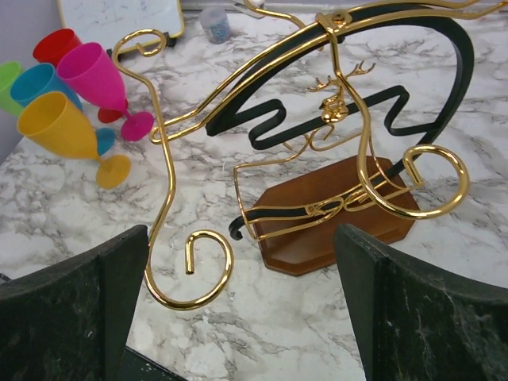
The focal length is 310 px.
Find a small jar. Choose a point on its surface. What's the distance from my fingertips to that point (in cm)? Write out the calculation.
Where the fingertips would meet: at (241, 230), depth ≈ 14.9 cm
Small jar: at (214, 20), depth ≈ 65.4 cm
Ahead = object depth − fingertip depth = 65.4 − 14.9 = 50.5 cm
Right of the fingertips ≈ -7.9 cm
Down from the fingertips ≈ -38.0 cm
Total distance = √(ahead² + right² + down²) = √(50.5² + (-7.9)² + (-38.0)²) = 63.7 cm
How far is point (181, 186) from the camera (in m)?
0.53
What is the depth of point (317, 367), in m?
0.36
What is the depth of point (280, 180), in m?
0.49
